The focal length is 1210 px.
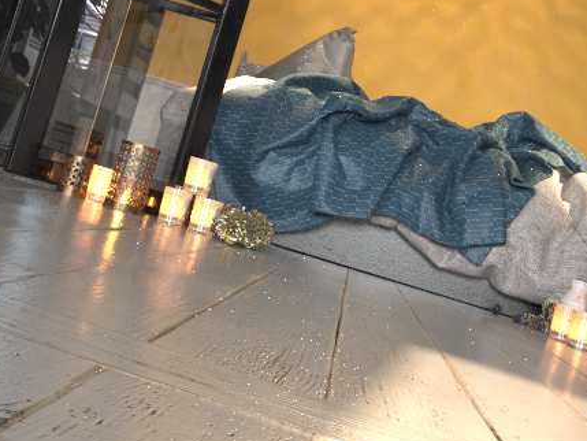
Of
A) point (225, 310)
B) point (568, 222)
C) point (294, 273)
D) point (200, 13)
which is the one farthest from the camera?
point (568, 222)

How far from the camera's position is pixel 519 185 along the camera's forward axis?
411 cm

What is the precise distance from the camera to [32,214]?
2129 millimetres

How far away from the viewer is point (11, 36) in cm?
376

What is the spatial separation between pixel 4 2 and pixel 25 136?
68 cm

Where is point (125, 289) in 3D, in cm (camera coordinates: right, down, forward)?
(-19, 8, 138)

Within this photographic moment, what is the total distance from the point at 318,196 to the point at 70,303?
293 centimetres

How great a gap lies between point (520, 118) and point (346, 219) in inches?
35.8

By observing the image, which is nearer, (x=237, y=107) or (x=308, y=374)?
(x=308, y=374)

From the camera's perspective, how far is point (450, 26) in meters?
6.34

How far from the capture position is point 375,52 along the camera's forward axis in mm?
6359

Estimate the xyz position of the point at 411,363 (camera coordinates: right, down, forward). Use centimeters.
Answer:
(15, 18, 159)

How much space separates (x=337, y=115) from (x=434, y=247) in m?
0.54

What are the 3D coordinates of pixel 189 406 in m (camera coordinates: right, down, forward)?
(-0.07, 0.12, 0.83)

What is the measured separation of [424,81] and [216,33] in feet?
9.28

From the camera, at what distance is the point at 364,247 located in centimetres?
420

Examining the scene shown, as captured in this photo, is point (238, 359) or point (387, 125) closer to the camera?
point (238, 359)

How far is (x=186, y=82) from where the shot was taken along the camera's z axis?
3638mm

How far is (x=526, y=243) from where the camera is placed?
4021 mm

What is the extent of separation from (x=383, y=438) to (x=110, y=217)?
1946 mm

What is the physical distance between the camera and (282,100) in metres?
4.24

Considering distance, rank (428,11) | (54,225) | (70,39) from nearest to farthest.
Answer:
(54,225) < (70,39) < (428,11)

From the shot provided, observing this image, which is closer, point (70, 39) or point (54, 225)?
point (54, 225)
